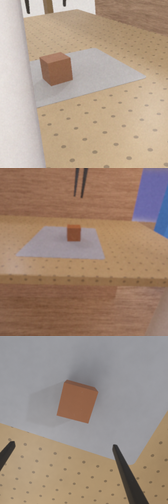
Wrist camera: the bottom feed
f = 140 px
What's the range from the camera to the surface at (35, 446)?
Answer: Its depth is about 29.2 centimetres.
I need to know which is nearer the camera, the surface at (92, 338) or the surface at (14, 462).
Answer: The surface at (92, 338).
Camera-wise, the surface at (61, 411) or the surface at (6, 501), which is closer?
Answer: Pretty sure it's the surface at (61, 411).
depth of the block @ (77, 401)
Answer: Estimated at 20.7 centimetres.
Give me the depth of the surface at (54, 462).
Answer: 30.8 centimetres.
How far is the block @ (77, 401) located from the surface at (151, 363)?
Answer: I'd say 14.6 centimetres.
